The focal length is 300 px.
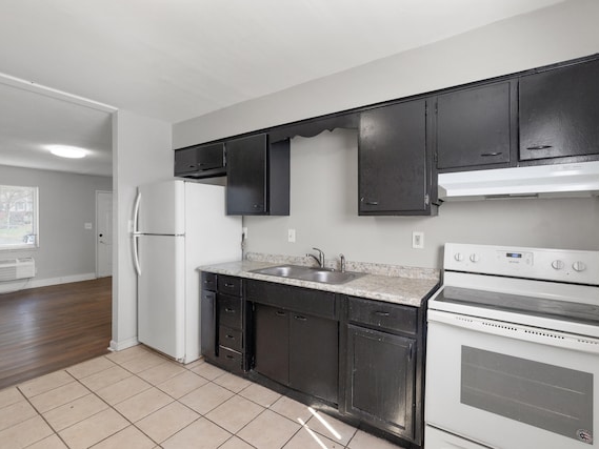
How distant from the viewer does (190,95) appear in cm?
280

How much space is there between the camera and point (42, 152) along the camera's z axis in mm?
4773

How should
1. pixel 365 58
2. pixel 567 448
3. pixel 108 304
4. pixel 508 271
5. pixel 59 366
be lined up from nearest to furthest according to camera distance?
pixel 567 448
pixel 508 271
pixel 365 58
pixel 59 366
pixel 108 304

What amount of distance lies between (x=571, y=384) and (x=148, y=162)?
3811mm

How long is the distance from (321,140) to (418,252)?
1268mm

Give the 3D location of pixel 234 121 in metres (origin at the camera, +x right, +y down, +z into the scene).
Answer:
(-0.66, -1.04, 3.02)

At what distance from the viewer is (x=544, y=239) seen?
177cm

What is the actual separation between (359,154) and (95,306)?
4776mm

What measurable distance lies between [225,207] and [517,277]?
2.48 metres

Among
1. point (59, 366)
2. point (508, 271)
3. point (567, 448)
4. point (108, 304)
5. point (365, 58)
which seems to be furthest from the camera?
point (108, 304)

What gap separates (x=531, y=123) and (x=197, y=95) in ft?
8.52

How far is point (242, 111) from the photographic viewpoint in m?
2.95

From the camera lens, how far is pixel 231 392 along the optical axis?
7.64 feet

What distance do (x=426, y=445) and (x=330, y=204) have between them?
1760mm

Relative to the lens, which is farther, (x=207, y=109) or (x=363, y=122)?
(x=207, y=109)

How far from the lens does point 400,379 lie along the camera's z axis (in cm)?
171

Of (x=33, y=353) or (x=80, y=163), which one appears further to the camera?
(x=80, y=163)

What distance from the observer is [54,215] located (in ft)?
20.4

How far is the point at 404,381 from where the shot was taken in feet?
5.57

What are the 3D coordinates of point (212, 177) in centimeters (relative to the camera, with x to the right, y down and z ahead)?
(-102, -55, 350)

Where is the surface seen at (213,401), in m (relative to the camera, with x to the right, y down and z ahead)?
(-0.64, 1.31, 2.22)

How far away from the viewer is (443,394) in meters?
1.55
